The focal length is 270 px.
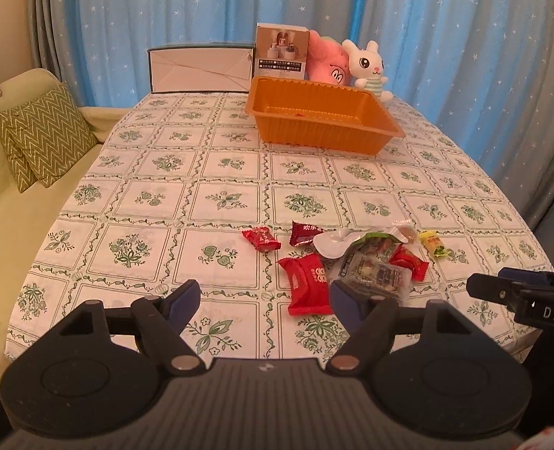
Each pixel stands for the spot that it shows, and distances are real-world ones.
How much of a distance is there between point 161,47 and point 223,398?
2.454 ft

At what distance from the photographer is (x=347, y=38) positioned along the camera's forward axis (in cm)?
73.6

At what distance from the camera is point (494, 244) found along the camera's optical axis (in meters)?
0.334

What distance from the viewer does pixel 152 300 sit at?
93 mm

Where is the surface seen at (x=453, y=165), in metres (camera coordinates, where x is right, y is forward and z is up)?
(0.394, 0.503, 0.129)

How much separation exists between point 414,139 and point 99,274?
648mm

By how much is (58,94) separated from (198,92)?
838 millimetres

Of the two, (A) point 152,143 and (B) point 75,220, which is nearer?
(B) point 75,220

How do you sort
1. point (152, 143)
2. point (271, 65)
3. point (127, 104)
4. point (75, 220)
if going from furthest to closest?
point (127, 104), point (271, 65), point (152, 143), point (75, 220)

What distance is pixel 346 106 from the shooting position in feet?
1.861

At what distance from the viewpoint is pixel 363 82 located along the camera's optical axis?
636 millimetres

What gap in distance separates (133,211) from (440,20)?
1.110 metres

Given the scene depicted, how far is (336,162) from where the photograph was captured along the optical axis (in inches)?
17.32

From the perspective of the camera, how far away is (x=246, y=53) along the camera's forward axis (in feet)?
1.891

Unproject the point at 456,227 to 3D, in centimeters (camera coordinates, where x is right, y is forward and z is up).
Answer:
(27.5, 35.2, -0.6)

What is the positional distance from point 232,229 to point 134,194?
151 millimetres

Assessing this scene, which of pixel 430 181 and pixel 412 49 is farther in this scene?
pixel 412 49

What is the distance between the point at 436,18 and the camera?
63.8cm

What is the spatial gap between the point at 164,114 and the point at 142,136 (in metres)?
0.100

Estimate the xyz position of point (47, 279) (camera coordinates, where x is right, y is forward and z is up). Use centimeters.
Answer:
(-25.6, 22.0, -6.3)

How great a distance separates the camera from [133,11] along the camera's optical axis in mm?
757

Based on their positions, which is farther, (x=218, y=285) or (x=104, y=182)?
(x=104, y=182)

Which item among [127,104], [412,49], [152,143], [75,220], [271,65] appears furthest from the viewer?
[127,104]
